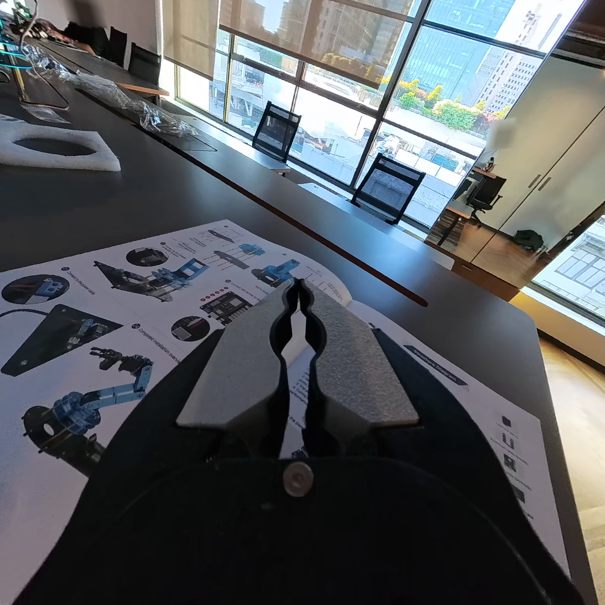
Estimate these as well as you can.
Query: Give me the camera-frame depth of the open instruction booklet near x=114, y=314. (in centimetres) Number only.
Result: 18.4
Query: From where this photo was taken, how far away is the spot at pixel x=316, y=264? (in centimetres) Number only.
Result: 30.3
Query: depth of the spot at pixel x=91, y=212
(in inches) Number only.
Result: 10.8
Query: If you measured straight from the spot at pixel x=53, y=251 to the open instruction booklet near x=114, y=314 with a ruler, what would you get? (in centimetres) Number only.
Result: 10.0
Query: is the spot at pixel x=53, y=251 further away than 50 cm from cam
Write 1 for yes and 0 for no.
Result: 0
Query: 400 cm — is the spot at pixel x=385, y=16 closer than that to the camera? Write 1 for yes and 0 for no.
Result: 1
